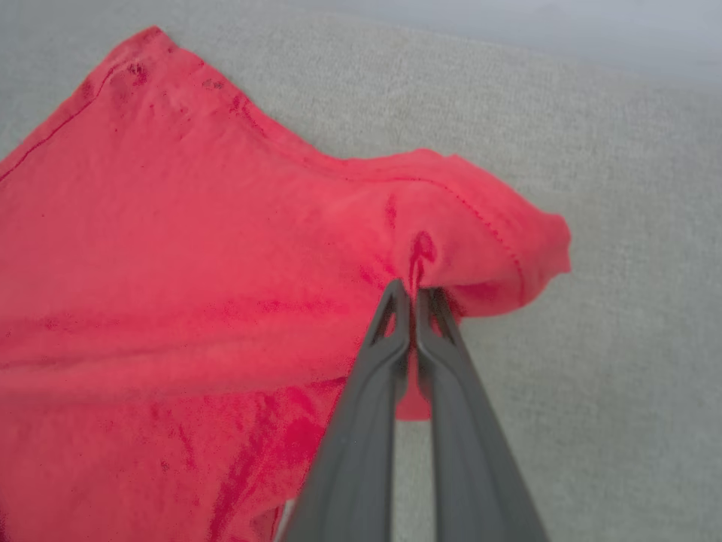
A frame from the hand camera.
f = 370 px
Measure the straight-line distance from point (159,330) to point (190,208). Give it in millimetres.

70

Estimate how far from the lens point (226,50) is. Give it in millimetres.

254

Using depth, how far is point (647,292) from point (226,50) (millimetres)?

304

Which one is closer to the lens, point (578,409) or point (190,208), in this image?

point (578,409)

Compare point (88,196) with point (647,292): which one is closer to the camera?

point (647,292)

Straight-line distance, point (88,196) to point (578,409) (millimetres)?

303

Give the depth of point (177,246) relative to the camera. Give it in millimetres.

217

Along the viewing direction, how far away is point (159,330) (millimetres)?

205

